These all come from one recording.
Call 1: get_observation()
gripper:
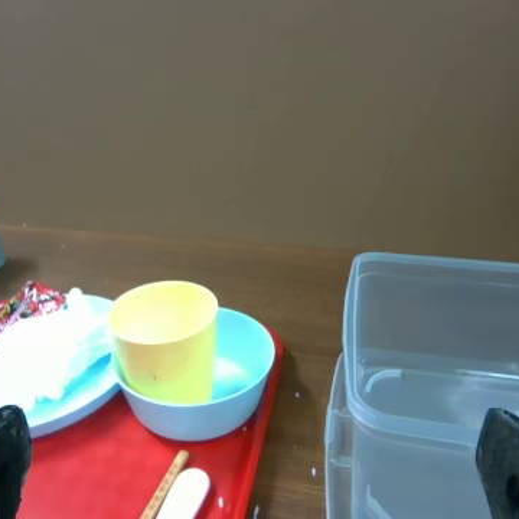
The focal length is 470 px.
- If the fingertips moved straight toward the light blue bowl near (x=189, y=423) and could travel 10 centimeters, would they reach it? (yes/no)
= no
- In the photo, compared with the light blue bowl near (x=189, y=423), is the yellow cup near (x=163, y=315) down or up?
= up
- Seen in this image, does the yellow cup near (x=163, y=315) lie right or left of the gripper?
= left
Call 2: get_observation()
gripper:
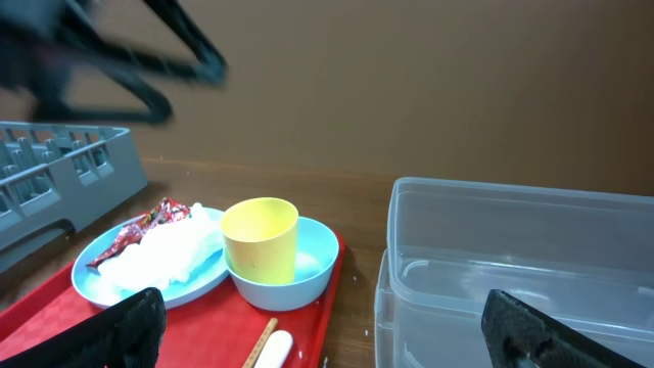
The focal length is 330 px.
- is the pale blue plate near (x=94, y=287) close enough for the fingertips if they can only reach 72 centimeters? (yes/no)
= yes
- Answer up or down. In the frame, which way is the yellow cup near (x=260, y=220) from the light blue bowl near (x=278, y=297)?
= up
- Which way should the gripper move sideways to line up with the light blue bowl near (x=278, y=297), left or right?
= left
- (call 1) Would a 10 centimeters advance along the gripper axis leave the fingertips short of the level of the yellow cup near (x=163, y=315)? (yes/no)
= yes
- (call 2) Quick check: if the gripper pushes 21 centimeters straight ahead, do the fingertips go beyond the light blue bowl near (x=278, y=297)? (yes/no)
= yes
